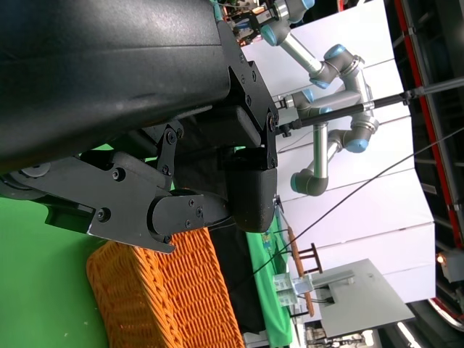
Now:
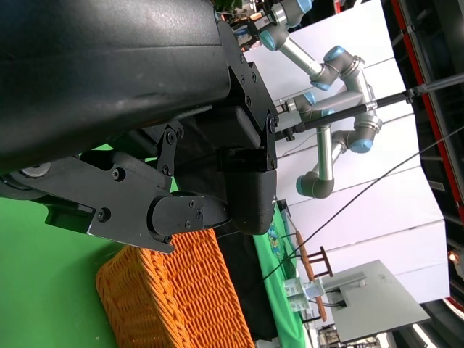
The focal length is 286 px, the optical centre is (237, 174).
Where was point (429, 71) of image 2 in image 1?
[428, 74]
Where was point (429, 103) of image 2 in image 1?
[426, 105]
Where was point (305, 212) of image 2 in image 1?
[298, 208]
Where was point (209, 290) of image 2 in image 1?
[199, 281]
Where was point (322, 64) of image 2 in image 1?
[322, 62]
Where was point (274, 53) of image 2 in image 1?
[275, 48]
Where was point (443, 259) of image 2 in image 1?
[431, 261]
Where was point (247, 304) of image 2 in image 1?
[236, 297]
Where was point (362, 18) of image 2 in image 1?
[363, 17]
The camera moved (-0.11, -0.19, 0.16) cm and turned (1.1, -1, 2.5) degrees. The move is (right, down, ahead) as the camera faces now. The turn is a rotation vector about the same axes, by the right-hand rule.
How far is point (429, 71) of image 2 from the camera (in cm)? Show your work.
Match in image 1: (428, 74)
Lens distortion: small
With the camera's turn undone = (428, 74) rotated by (-1.1, 1, -2.5) degrees = (429, 71)
Shift in x = 429 − 429 = 0 px, too small to triangulate
Estimated depth ≈ 366.7 cm
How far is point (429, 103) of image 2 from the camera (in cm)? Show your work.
Match in image 1: (426, 105)
Lens distortion: small
With the camera's turn undone = (426, 105) rotated by (-1.1, 1, -2.5) degrees = (429, 102)
Shift in y = 102 − 103 = -1 px, too small to triangulate
Estimated depth ≈ 366.4 cm
